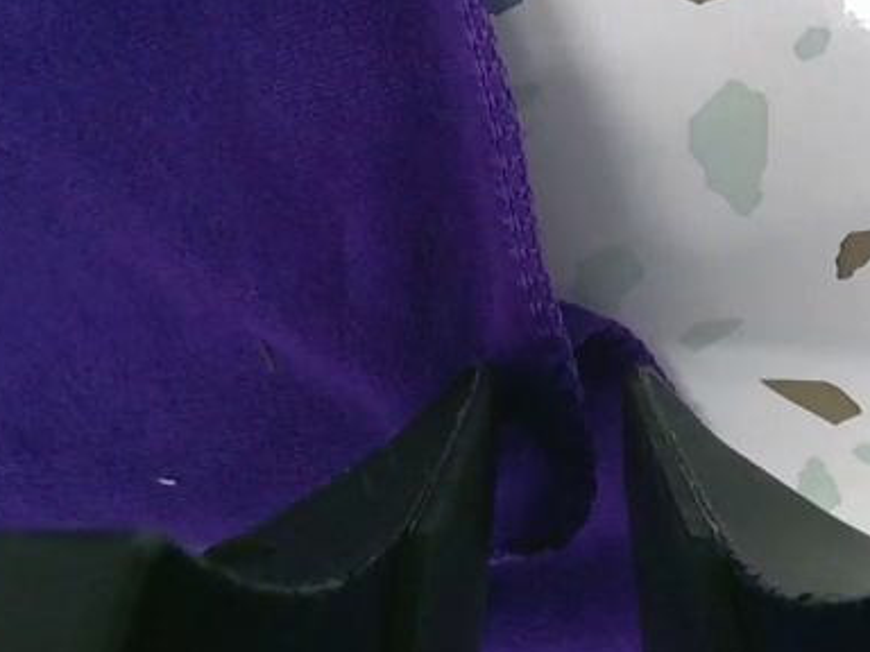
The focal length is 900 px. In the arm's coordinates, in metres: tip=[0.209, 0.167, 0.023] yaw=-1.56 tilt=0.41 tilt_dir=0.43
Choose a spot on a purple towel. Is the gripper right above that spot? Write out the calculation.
Purple towel: at (177, 211)
Spot straight below the gripper: (560, 381)
Gap right in the picture ≈ -0.068 m
Gap up in the picture ≈ 0.025 m
Picture right, in the arm's axes = (cos(yaw), sin(yaw)) = (cos(-1.56), sin(-1.56)) = (0.011, -1.000)
Picture up, in the arm's axes = (-sin(yaw), cos(yaw)) = (1.000, 0.011)
Move = gap right × picture right + gap up × picture up = -0.068 × (0.011, -1.000) + 0.025 × (1.000, 0.011) = (0.024, 0.068) m
Target = tip + move = (0.209, 0.167) + (0.024, 0.068) = (0.233, 0.235) m
Distance to move = √(0.024² + 0.068²) = 0.072 m
Lined up (within 0.02 m)? 0.072 ≥ 0.02, so no
